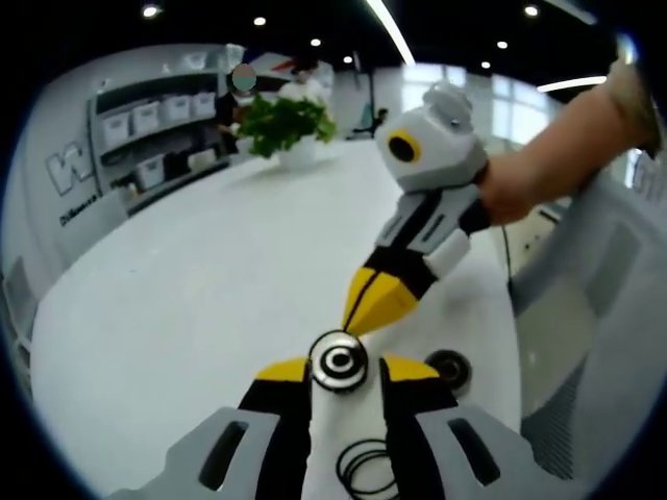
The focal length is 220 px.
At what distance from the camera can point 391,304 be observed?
13.1cm

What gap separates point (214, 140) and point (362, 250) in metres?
2.873

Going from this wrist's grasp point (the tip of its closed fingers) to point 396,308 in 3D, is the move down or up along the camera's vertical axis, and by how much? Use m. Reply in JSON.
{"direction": "up", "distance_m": 0.026}

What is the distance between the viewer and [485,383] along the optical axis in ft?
0.431

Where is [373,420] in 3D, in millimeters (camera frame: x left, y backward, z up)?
(-23, -125, -117)

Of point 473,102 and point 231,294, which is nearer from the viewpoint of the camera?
point 231,294

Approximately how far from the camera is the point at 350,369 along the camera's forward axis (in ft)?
0.468

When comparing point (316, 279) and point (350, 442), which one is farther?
point (316, 279)

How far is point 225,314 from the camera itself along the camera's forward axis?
0.704 feet

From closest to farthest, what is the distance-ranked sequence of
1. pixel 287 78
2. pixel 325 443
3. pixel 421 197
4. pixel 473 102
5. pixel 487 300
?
1. pixel 325 443
2. pixel 421 197
3. pixel 487 300
4. pixel 287 78
5. pixel 473 102

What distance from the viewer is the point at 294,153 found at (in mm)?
711

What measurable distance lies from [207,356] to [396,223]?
213 millimetres

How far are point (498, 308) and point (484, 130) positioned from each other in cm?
506.6

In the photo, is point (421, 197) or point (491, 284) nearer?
point (421, 197)

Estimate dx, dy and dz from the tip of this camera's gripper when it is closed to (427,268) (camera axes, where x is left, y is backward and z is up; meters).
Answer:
(-0.049, -0.013, 0.051)

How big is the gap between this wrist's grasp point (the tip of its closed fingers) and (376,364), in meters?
0.062

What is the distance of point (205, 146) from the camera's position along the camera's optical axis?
6.911 feet

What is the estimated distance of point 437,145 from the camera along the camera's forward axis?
4.90 inches

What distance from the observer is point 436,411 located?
5.7 cm

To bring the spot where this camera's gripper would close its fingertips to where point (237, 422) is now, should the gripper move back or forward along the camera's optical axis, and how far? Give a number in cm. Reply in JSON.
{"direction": "back", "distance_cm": 6.3}

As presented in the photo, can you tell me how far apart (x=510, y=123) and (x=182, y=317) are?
5.510 meters

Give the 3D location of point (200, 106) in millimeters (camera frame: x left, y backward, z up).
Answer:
(1356, -1449, 1436)

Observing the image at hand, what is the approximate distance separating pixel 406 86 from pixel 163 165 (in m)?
4.610

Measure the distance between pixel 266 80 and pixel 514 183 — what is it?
126.85 inches

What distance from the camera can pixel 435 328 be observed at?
0.187 metres

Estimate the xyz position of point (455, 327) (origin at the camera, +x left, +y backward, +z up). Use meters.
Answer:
(-0.109, -0.184, -0.069)

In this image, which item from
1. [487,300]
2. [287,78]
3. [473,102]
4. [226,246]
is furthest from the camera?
[473,102]
